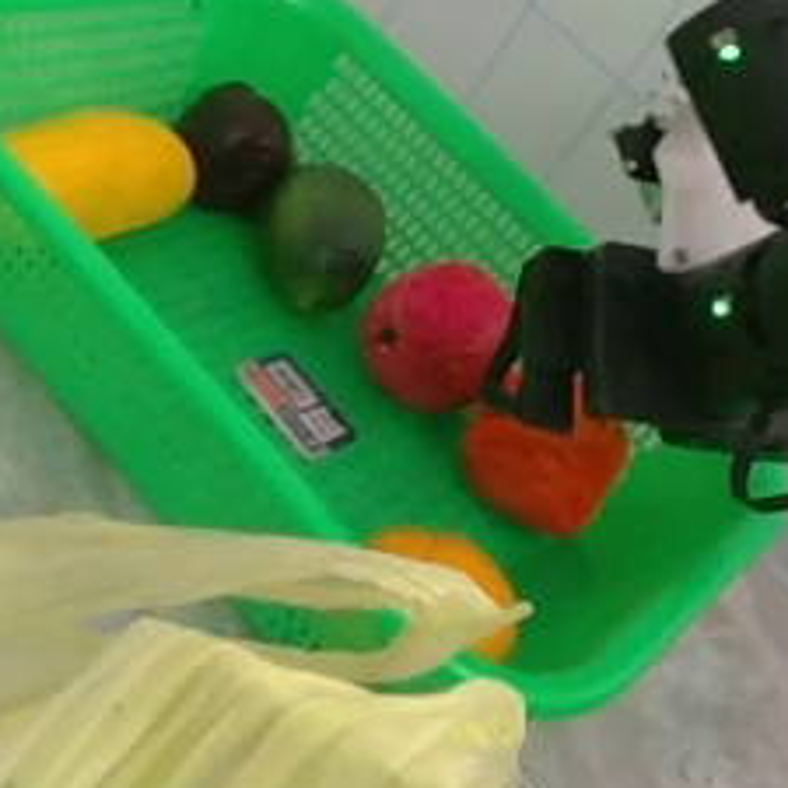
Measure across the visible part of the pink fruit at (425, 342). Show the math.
Real size ≈ 6.6 cm
Edges: (401, 399), (460, 265)
Size in pixels = √((460 - 401)² + (399 - 265)²) = 146 px
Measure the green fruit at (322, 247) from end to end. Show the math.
Real size ≈ 6.7 cm
Edges: (322, 166), (322, 309)
Size in pixels = 309 - 166 = 143 px
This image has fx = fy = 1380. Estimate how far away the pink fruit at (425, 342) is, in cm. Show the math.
Distance = focal length × real size / size in pixels = 1380 × 6.6 / 146 = 62.4 cm
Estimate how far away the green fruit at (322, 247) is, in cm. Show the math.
Distance = focal length × real size / size in pixels = 1380 × 6.7 / 143 = 64.7 cm
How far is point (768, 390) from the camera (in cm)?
45.1
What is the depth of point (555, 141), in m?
0.793
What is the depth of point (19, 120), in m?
0.588
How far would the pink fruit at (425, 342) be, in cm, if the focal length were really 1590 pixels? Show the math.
Distance = focal length × real size / size in pixels = 1590 × 6.6 / 146 = 71.9 cm
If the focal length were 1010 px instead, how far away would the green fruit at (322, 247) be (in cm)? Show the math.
Distance = focal length × real size / size in pixels = 1010 × 6.7 / 143 = 47.3 cm
